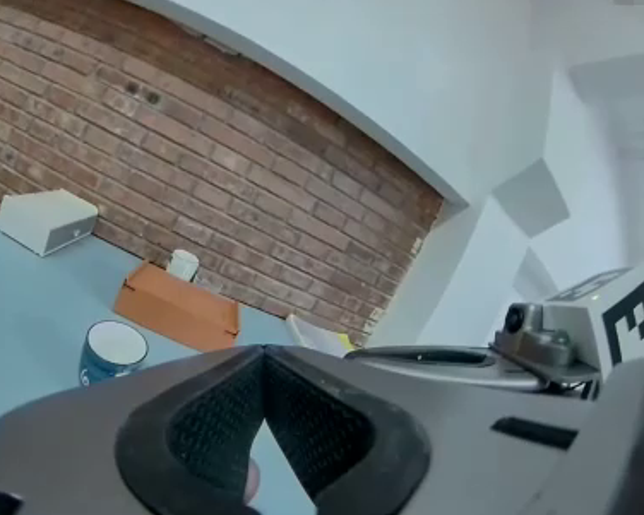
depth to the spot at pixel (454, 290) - 870 millimetres
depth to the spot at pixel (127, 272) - 513 millimetres
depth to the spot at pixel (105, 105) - 458 millimetres
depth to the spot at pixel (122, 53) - 432 millimetres
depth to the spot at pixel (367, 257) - 924 millimetres
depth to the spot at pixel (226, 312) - 522 millimetres
